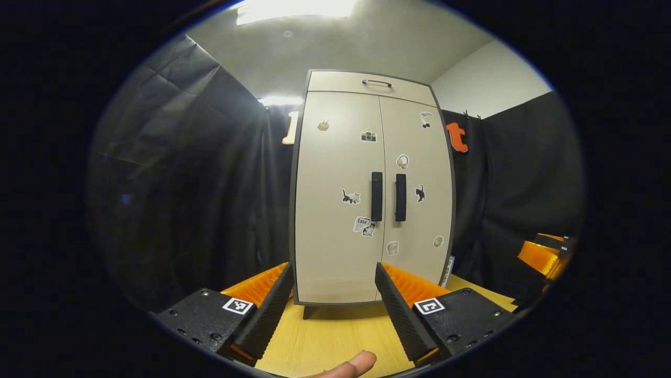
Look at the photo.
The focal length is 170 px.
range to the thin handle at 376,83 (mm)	316
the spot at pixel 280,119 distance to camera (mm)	813
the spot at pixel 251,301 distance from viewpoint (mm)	73
